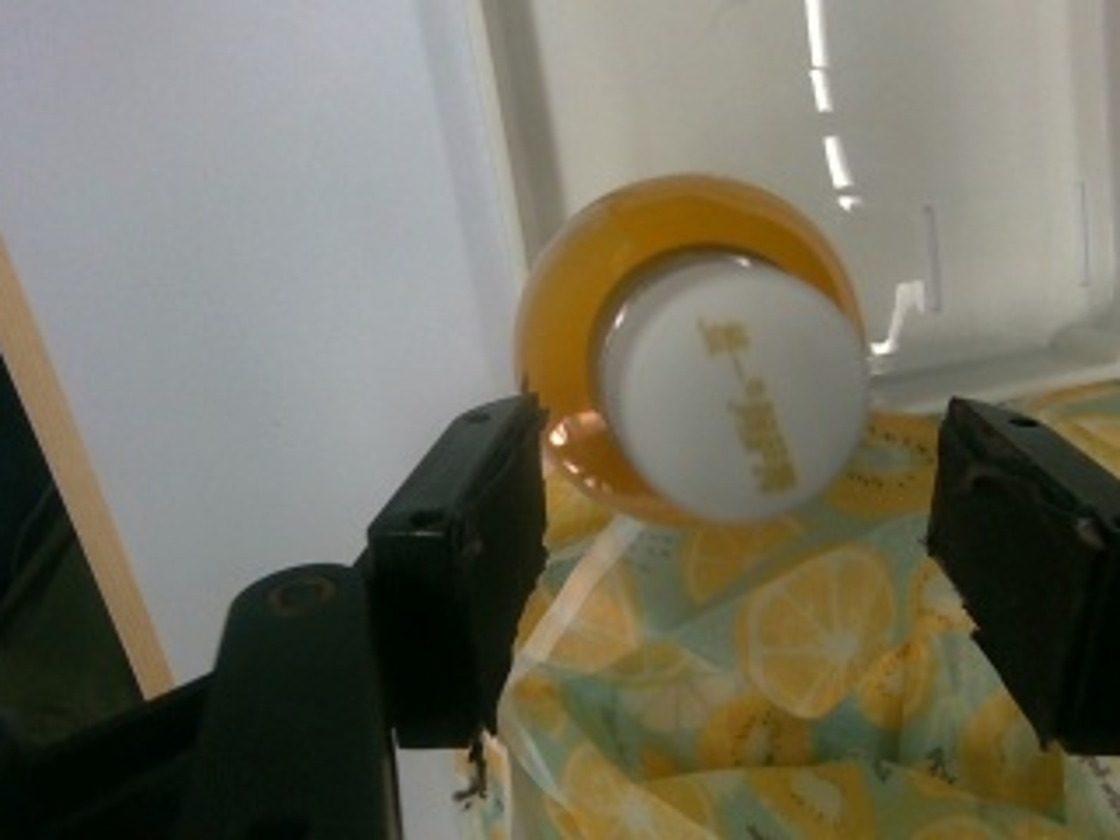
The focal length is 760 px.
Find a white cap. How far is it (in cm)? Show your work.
Location: (733, 351)
Endpoints: (603, 388), (866, 388)
Span in pixels = 866 − 603 = 263 px
Physical span ≈ 3.0 cm
Distance = focal length × physical span / span in pixels = 760 × 3.0 / 263 = 8.7 cm
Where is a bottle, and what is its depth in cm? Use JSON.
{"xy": [687, 323], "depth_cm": 8.6}
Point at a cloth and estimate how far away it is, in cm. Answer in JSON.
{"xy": [754, 733], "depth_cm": 26.8}
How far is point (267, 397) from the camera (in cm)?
24.1
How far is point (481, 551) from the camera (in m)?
0.077
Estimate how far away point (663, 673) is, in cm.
26.3
